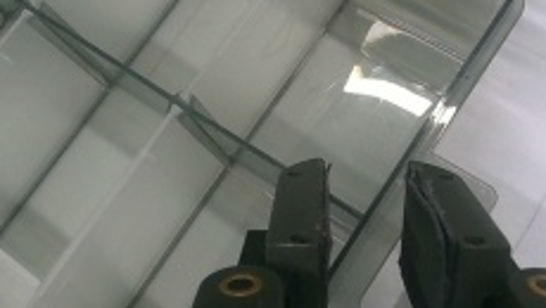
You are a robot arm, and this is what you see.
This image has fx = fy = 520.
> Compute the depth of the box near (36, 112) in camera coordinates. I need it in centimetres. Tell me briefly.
Roughly 15.2 cm.
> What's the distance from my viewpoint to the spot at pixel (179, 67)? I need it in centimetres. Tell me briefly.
16.8 cm or so.
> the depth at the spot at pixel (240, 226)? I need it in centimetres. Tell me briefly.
I'd estimate 14.7 cm.
